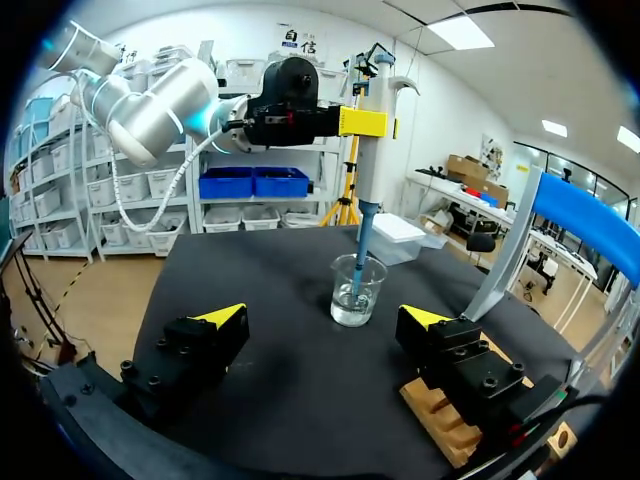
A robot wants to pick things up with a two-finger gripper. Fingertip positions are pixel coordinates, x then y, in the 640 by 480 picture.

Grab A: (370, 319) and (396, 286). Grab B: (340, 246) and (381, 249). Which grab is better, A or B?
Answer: B

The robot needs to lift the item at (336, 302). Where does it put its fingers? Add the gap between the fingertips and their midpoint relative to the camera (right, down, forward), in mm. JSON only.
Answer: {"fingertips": [[346, 252], [381, 233]], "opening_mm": 78, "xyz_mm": [49, 10, 242]}

